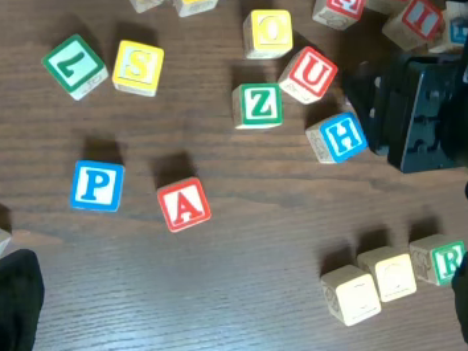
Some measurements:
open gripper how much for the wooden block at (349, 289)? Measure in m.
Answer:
0.04 m
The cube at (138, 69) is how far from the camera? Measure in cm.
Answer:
29 cm
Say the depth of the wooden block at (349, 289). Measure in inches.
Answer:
12 in
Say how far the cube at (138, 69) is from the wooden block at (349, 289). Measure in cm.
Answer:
22 cm
